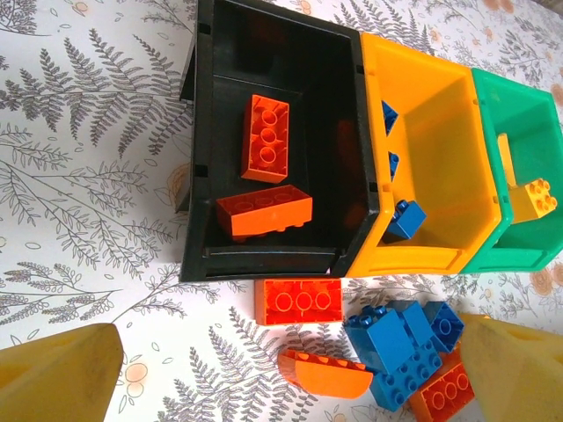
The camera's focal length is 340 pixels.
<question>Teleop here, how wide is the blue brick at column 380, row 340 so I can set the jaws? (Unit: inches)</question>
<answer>About 1.7 inches.</answer>
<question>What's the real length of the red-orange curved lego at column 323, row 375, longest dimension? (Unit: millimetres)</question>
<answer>Maybe 65 millimetres.</answer>
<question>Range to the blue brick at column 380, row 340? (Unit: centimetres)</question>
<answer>About 25.6 centimetres.</answer>
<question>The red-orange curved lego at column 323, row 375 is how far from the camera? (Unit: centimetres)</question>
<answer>The depth is 23.1 centimetres.</answer>
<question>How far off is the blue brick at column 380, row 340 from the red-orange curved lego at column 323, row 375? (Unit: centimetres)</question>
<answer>My estimate is 5.4 centimetres.</answer>
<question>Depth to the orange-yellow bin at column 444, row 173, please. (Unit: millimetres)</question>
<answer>Approximately 314 millimetres.</answer>
